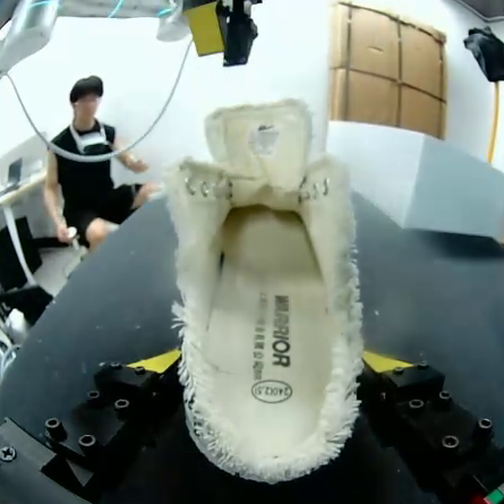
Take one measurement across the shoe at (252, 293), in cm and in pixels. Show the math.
Real size ≈ 7.1 cm
Opposite edges: (180, 299), (357, 285)
Size in the image = sqrt((357 - 180)^2 + (299 - 285)^2) = 178 px
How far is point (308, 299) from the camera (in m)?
0.141
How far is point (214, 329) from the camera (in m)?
0.119
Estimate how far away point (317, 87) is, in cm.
113.9
